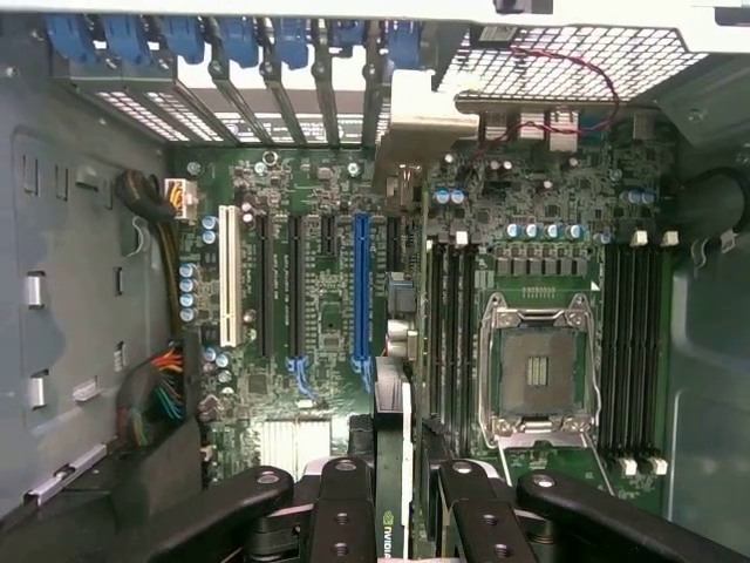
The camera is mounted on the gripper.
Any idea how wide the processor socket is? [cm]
That'd be about 7.8 cm.
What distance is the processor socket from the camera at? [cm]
30.4 cm, roughly.
